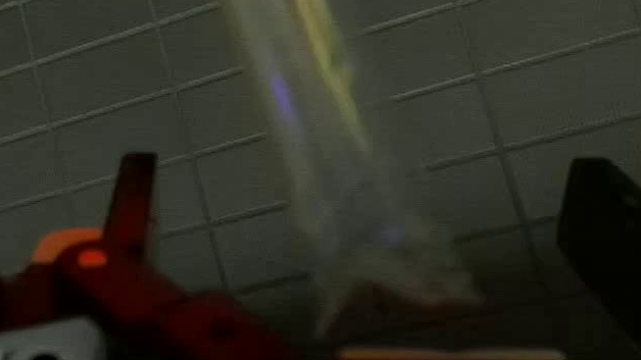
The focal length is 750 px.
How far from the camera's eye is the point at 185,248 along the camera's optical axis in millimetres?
513

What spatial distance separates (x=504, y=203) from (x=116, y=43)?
28.0 cm

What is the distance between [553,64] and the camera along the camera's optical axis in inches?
18.89

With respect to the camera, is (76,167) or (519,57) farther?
(76,167)

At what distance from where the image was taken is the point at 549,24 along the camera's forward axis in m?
0.478

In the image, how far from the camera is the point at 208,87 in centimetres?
50.4

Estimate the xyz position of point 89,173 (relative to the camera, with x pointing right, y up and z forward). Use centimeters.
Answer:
(-16.4, 0.4, 51.8)

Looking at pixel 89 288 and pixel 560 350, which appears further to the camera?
pixel 560 350

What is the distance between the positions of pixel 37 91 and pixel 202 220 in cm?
15.4

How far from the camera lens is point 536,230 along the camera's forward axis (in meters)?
0.490

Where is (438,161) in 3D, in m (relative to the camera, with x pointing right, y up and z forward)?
(0.074, 0.013, 0.492)

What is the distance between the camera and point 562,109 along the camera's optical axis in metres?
0.482

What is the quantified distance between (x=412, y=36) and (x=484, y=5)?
4.7 cm

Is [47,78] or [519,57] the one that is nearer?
[519,57]

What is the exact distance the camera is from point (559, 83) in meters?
0.481

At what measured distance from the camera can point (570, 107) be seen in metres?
0.481

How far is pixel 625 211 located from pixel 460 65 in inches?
13.73
